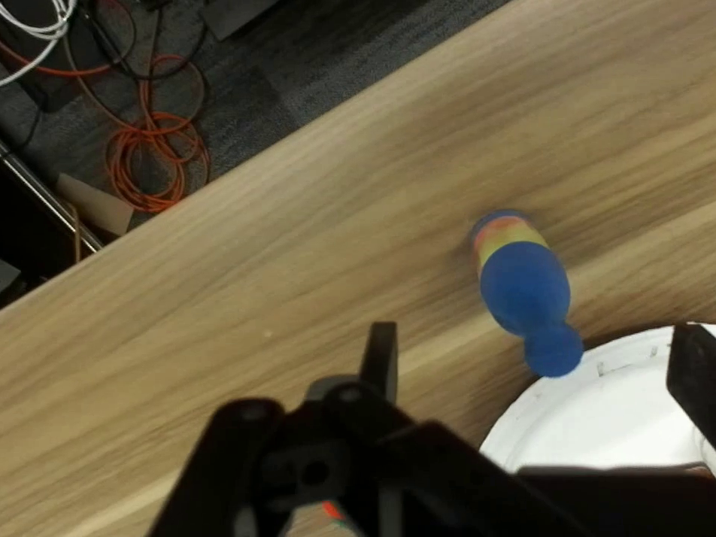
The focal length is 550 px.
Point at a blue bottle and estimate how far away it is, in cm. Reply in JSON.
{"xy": [525, 287], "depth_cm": 18.6}
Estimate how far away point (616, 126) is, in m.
0.246
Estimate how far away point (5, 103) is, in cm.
128.2
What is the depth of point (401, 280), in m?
0.269
